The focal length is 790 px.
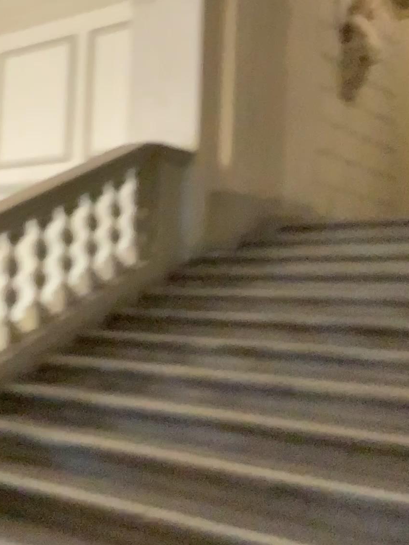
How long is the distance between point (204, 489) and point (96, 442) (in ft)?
2.11

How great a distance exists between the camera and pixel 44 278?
4.94 meters

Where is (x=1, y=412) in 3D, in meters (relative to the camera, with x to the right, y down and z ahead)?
(-1.07, 0.74, 4.14)

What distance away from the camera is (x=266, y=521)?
9.59ft

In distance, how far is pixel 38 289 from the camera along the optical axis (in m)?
4.89

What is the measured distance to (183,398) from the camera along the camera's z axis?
3.91 meters

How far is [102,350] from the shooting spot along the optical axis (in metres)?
4.76

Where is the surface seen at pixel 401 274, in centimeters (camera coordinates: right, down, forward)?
(120, 1, 493)

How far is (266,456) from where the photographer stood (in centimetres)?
334

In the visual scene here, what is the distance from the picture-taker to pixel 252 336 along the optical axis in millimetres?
4463

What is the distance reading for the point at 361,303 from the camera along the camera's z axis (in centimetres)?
458

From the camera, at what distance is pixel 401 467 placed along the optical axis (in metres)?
3.05

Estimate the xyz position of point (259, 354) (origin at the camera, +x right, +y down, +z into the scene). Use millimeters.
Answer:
(296, 445, 4317)
